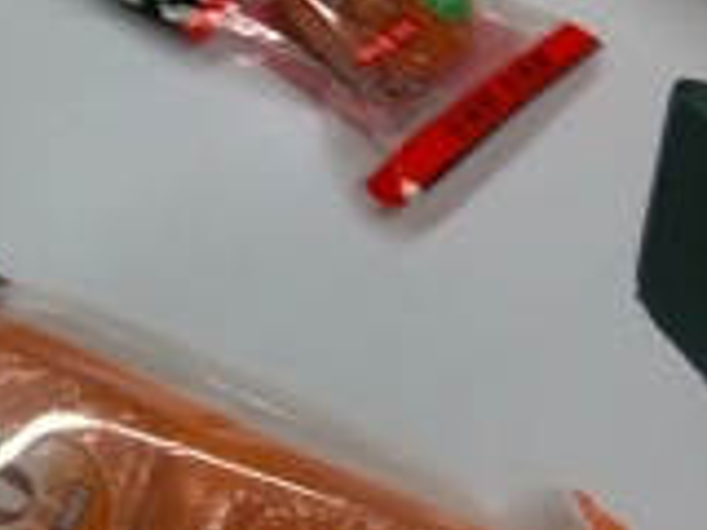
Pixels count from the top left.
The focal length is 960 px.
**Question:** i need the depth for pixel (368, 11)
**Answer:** approx. 0.295 m

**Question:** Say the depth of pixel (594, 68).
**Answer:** approx. 0.332 m

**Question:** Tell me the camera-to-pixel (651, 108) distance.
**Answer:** approx. 0.327 m

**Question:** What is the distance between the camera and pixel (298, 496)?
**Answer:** approx. 0.216 m

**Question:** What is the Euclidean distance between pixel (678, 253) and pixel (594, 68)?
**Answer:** approx. 0.245 m

